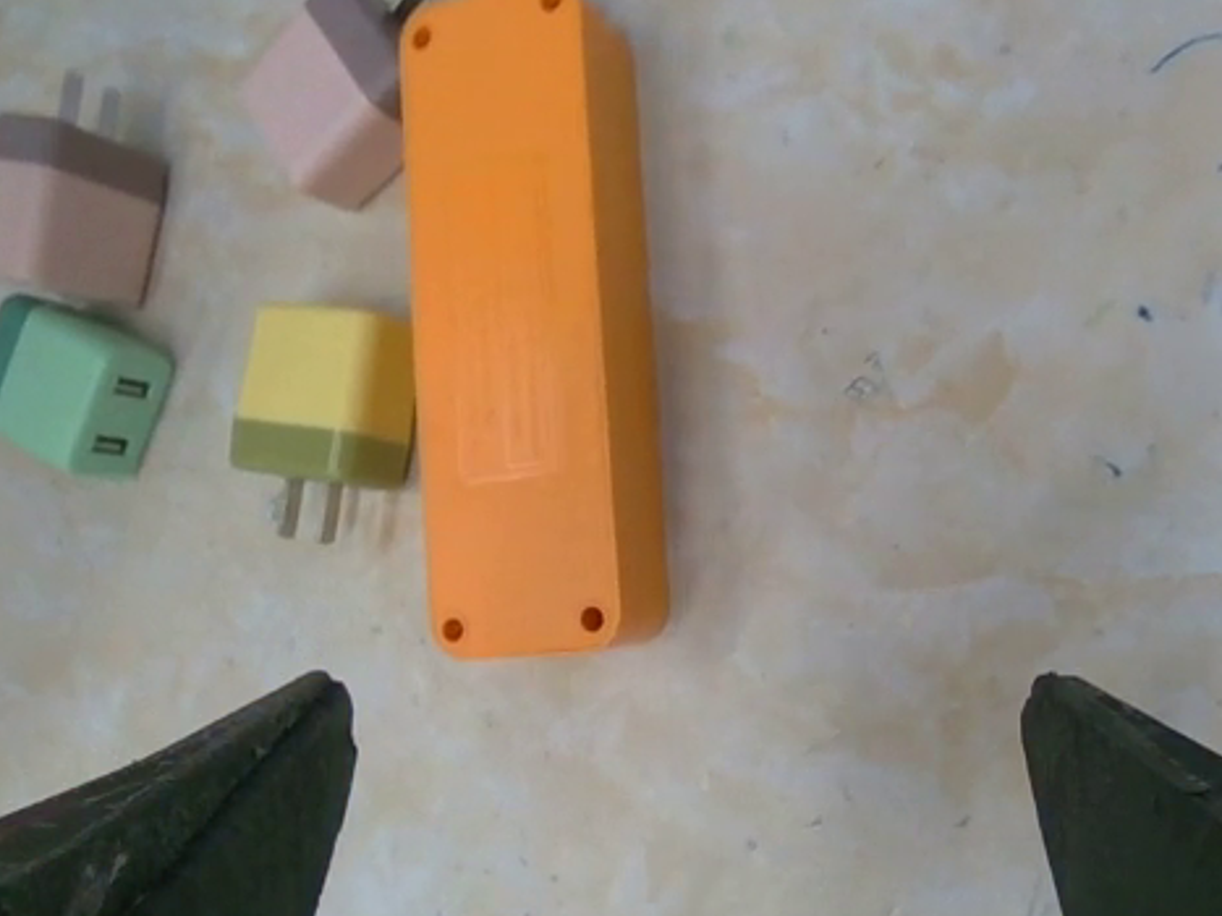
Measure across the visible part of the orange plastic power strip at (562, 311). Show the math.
Physical size: about 5.6 cm
Endpoints: (415, 321), (648, 306)
Size in pixels = sqrt((648 - 415)^2 + (321 - 306)^2) = 233 px
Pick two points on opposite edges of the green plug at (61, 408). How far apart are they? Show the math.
Physical size: about 4.3 cm
Endpoints: (43, 460), (94, 317)
Size in pixels = sqrt((94 - 43)^2 + (460 - 317)^2) = 152 px
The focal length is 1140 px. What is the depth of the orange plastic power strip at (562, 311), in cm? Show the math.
Depth = focal length * physical size / size in pixels = 1140 * 5.6 / 233 = 27.4 cm
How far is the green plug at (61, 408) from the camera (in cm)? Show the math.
Depth = focal length * physical size / size in pixels = 1140 * 4.3 / 152 = 32.2 cm
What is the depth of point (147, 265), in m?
0.336
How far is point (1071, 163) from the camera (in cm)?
25.2
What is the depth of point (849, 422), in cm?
26.6
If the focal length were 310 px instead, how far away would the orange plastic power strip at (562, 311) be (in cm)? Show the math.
Depth = focal length * physical size / size in pixels = 310 * 5.6 / 233 = 7.5 cm
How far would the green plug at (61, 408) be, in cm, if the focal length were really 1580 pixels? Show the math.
Depth = focal length * physical size / size in pixels = 1580 * 4.3 / 152 = 44.7 cm
